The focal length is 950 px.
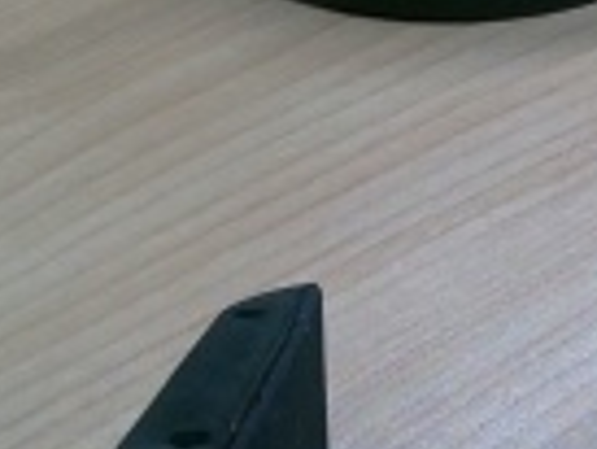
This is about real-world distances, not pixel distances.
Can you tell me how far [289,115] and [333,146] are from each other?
0.013 m

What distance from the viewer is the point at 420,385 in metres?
0.151

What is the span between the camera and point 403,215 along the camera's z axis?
17.7 cm

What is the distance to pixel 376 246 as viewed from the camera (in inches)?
6.79

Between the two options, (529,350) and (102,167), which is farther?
(102,167)

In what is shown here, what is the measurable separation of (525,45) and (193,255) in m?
0.089

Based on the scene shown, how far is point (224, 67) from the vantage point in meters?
0.213

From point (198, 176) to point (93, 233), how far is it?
0.022 m

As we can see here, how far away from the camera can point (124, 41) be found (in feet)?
0.730

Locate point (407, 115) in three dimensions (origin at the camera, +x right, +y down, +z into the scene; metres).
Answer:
(0.023, -0.022, 0.196)

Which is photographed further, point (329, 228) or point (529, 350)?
point (329, 228)

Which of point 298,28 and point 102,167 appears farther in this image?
point 298,28

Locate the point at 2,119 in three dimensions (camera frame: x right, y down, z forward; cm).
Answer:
(-5.8, -2.0, 20.7)

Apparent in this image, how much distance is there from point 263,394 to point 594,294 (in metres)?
0.094

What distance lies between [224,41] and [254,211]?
0.054m

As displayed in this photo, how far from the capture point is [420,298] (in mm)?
163

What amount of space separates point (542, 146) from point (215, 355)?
0.116 meters

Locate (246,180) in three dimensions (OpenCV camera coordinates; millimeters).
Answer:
(-9, -8, 187)

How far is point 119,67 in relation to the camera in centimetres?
21.6

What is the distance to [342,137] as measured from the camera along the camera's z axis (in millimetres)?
193

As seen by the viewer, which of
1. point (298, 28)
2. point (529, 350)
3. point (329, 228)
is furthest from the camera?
point (298, 28)

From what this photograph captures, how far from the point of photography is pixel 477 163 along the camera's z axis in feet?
0.605

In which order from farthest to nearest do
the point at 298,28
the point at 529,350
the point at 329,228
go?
the point at 298,28
the point at 329,228
the point at 529,350
